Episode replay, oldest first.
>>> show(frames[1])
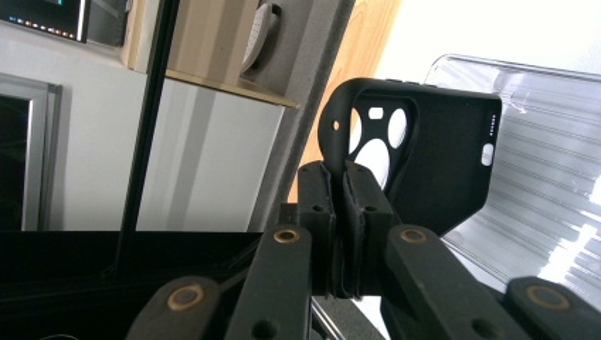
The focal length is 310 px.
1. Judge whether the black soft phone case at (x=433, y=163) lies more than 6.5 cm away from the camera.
Yes
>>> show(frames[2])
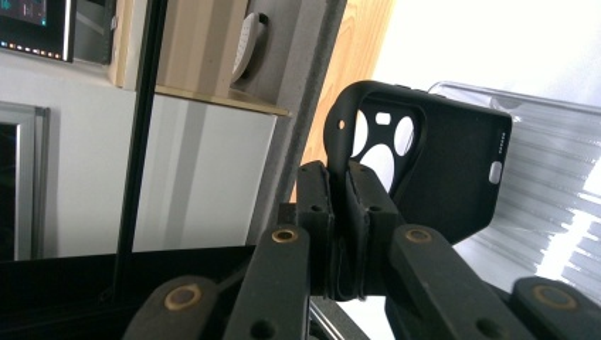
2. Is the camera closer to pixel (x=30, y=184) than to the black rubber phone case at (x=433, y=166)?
No
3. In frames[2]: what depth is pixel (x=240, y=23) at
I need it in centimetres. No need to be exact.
The distance between the lens and pixel (x=240, y=23) is 124 cm.
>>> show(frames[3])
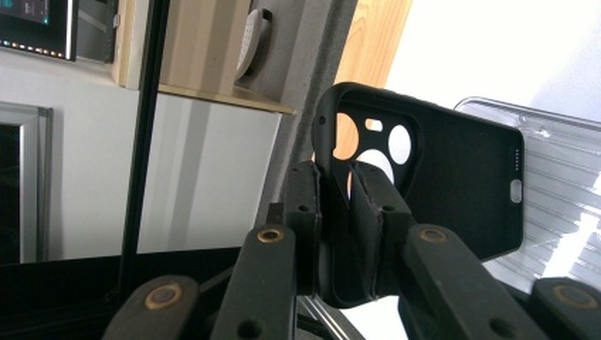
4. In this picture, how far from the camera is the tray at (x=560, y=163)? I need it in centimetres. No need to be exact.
The distance between the lens and the tray at (x=560, y=163) is 18 cm.
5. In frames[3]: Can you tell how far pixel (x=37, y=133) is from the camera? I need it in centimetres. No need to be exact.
Seen from the camera, pixel (x=37, y=133) lies at a depth of 95 cm.
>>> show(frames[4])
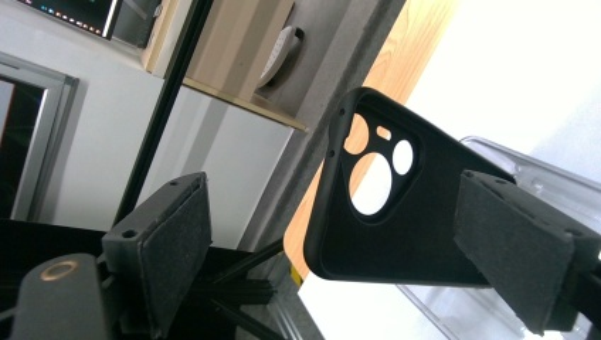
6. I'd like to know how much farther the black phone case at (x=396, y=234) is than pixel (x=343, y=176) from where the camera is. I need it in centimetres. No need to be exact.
The black phone case at (x=396, y=234) is more remote from the camera than pixel (x=343, y=176) by 2 cm.
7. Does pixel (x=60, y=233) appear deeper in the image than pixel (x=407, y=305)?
Yes
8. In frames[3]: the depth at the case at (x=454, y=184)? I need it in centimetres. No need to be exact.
Along the camera's viewing axis, the case at (x=454, y=184) is 16 cm out.
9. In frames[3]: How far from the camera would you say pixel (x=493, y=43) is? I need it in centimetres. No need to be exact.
From the lens, pixel (x=493, y=43) is about 22 cm away.
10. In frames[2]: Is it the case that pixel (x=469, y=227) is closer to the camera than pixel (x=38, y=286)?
Yes
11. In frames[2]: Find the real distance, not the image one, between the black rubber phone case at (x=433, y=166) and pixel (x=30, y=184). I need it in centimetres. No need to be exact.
Straight-line distance, the black rubber phone case at (x=433, y=166) to pixel (x=30, y=184): 128 cm.
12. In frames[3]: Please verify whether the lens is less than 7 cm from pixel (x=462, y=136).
No
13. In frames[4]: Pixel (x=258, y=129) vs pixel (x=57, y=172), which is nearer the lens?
Comparing how far pixel (x=258, y=129) and pixel (x=57, y=172) are from the camera, the nearer is pixel (x=57, y=172).
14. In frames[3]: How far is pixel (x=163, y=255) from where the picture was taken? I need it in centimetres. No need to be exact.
Pixel (x=163, y=255) has a depth from the camera of 110 cm.
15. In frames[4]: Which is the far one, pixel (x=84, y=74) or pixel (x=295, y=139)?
As for pixel (x=84, y=74) and pixel (x=295, y=139), the farther away is pixel (x=295, y=139).
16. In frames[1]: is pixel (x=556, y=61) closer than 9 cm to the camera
No
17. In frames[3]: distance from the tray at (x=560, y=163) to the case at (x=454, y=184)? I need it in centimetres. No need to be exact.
The distance of the tray at (x=560, y=163) from the case at (x=454, y=184) is about 8 cm.
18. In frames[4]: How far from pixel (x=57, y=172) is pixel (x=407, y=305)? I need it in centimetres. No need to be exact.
Pixel (x=57, y=172) lies at a distance from pixel (x=407, y=305) of about 126 cm.
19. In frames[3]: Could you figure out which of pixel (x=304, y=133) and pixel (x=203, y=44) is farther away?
Ranking pixel (x=304, y=133) and pixel (x=203, y=44) by depth, the farther comes out as pixel (x=304, y=133).
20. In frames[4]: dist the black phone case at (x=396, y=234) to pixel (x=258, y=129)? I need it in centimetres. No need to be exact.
The real-world distance between the black phone case at (x=396, y=234) and pixel (x=258, y=129) is approximately 127 cm.
